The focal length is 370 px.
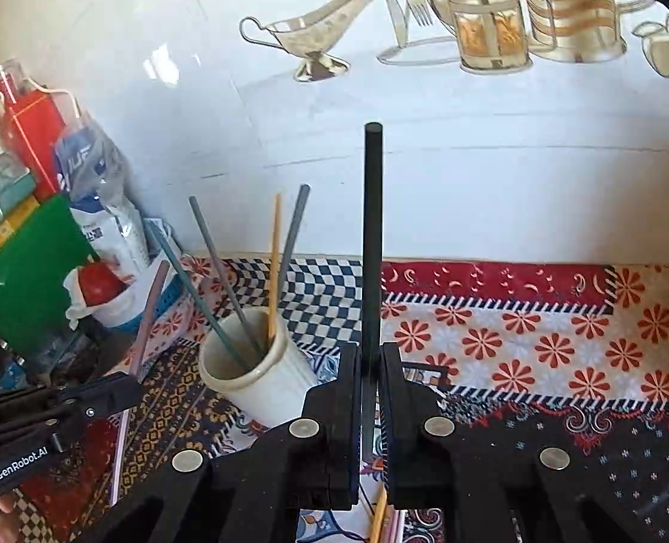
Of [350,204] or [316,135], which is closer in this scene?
[316,135]

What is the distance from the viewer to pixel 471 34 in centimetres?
21.3

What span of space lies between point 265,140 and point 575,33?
11.99 inches

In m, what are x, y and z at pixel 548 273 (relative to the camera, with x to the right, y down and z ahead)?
(0.207, 0.003, 0.318)

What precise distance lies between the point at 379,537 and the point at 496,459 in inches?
9.61

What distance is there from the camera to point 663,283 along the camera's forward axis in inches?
9.92

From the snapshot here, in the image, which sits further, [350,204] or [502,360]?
[350,204]

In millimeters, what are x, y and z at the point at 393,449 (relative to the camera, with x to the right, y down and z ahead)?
(12, 39, 73)

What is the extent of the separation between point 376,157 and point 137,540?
0.371 ft

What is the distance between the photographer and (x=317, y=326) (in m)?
0.43

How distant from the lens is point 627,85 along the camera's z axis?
17.8 centimetres

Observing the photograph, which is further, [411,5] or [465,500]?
[411,5]

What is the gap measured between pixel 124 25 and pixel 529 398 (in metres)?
0.58

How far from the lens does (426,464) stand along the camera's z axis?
0.07 meters

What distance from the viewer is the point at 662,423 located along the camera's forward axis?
200 mm

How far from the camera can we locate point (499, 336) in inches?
13.15

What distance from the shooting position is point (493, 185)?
295mm
